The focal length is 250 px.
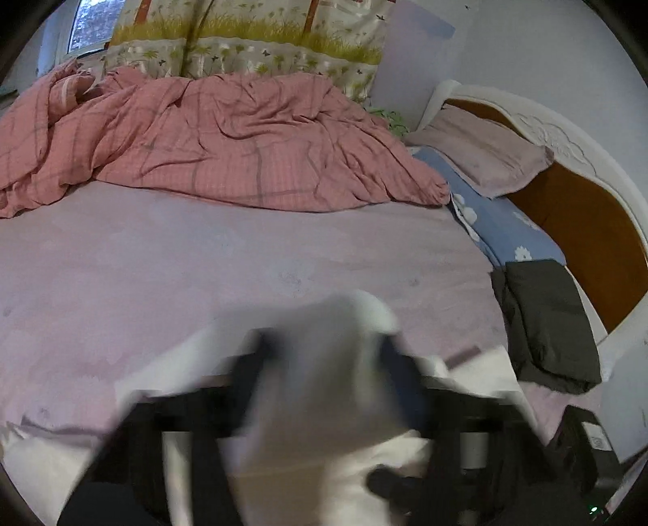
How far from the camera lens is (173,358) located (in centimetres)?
19.8

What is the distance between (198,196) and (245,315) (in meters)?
0.246

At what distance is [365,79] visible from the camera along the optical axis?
0.903 m

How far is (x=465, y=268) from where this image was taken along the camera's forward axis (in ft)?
1.493

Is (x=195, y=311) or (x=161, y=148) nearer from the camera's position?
(x=195, y=311)

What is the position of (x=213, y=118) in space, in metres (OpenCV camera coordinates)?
(-0.239, -0.336, 0.437)

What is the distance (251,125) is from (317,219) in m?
0.279

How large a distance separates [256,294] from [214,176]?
0.226 meters

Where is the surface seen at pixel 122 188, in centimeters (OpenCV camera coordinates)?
(-38.4, -15.9, 34.5)

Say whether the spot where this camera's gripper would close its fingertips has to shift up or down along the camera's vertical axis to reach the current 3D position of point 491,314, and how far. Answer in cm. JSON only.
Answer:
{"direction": "down", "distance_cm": 4.7}

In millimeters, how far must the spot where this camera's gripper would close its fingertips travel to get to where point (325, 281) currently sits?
205

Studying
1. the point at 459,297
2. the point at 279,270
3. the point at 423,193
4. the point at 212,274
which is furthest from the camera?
the point at 423,193

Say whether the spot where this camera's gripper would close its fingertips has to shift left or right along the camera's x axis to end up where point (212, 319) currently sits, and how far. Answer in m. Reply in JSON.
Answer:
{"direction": "left", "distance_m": 0.119}

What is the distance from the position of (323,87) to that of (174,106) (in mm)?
398

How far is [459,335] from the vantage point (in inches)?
12.73

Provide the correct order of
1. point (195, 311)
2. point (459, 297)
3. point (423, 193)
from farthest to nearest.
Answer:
point (423, 193) → point (459, 297) → point (195, 311)

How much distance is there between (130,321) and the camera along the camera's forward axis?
0.691ft

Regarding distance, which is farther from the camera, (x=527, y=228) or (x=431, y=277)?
(x=527, y=228)

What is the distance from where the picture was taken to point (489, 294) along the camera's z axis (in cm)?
41.9

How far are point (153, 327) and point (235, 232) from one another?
18.5 cm

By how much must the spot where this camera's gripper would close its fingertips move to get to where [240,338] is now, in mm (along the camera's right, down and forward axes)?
(-84, 35, 110)

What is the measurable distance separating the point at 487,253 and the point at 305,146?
0.489 meters

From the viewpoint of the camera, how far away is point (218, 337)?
226 mm

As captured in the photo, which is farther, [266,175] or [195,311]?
[266,175]

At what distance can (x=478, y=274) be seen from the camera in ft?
1.492

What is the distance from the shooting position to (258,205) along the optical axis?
392mm

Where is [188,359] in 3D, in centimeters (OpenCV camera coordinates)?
(-12.5, 8.3, 19.9)
